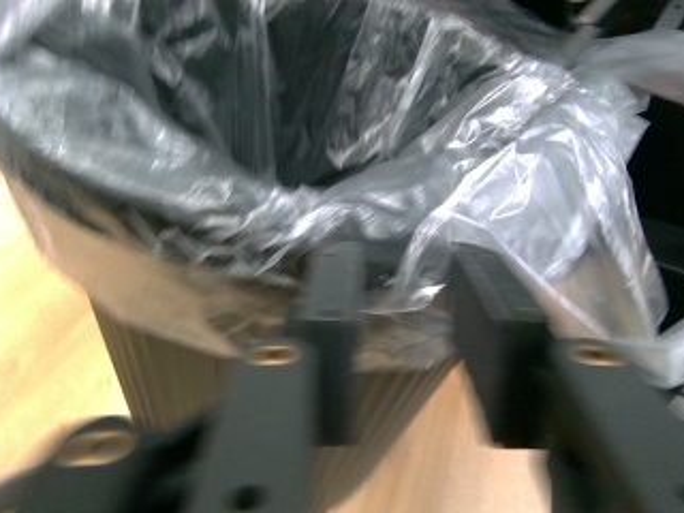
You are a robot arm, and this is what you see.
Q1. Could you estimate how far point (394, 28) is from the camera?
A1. ~0.282 m

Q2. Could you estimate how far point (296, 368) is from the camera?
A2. ~0.066 m

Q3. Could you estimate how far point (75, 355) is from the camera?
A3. ~0.369 m

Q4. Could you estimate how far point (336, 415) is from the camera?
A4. ~0.076 m

